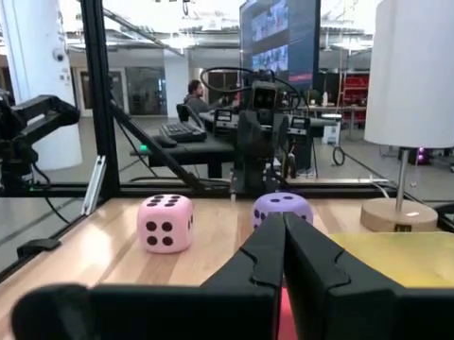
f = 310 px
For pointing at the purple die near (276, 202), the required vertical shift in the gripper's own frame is down.
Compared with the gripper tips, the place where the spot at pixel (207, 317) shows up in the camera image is lower.
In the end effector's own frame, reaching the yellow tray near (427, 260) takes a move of 23cm right, 21cm down and 26cm forward.
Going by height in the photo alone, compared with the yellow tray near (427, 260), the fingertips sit higher.
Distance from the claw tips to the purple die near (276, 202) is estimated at 42cm.
